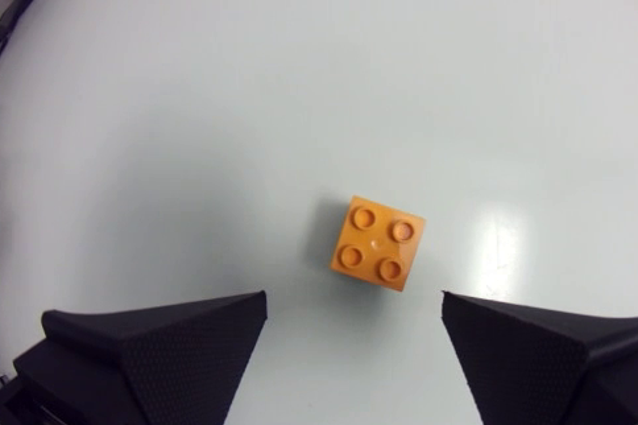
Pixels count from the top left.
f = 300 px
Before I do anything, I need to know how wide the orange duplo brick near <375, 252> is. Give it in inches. 1.2 in
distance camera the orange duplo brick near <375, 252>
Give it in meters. 0.120 m
